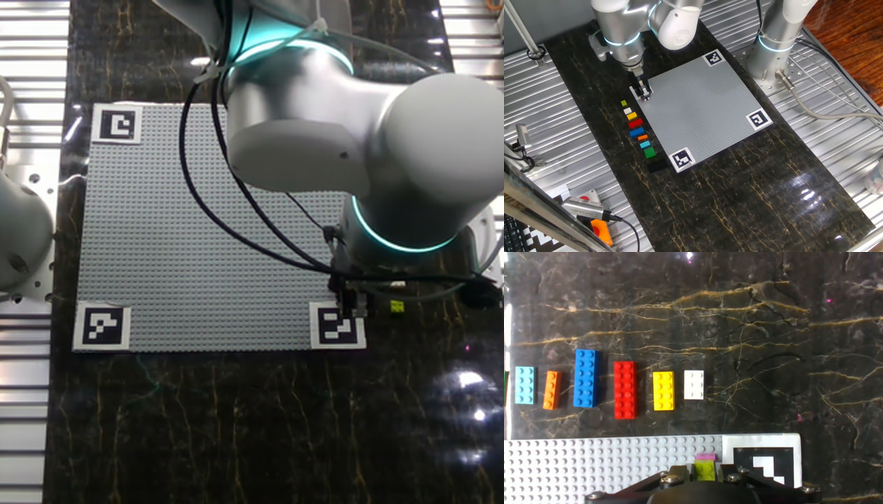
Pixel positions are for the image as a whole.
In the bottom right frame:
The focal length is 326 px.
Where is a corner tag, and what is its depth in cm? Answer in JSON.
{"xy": [765, 458], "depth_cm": 27.5}
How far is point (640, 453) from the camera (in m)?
0.280
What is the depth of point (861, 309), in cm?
27.0
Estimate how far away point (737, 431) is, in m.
0.277
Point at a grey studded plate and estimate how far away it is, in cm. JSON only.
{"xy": [584, 465], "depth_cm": 28.3}
